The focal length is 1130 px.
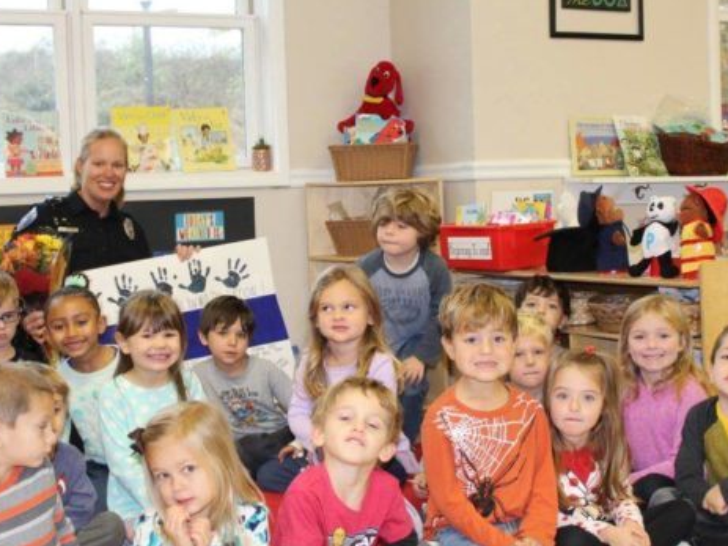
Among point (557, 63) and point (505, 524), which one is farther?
point (557, 63)

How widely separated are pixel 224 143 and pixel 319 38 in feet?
2.10

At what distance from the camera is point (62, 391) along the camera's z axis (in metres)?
2.69

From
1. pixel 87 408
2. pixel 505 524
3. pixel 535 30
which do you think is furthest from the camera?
pixel 535 30

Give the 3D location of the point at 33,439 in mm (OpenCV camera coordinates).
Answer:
(-642, 324, 2184)

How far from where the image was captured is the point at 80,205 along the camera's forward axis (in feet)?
12.8

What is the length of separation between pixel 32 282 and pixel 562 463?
6.29 ft

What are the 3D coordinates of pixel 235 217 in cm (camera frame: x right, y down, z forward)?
(-55, -24, 483)

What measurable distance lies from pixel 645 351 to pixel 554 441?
46 cm

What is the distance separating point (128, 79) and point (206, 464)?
2930mm

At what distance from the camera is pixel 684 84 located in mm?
5110

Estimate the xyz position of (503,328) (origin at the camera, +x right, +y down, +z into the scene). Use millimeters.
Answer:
(337, 133, 2742)

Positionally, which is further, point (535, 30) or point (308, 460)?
point (535, 30)

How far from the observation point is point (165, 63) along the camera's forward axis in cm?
484

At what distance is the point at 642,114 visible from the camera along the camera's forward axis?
501 centimetres

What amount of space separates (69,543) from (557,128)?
3.12 meters

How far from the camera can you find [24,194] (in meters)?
4.43

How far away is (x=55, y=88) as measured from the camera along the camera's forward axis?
15.2ft

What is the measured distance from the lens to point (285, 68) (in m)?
4.91

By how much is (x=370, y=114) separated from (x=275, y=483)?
193 centimetres

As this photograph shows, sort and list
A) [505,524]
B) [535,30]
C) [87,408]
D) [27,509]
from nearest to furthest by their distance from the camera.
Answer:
[27,509] → [505,524] → [87,408] → [535,30]

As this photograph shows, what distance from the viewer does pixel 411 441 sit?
395 centimetres

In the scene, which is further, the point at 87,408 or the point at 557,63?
the point at 557,63
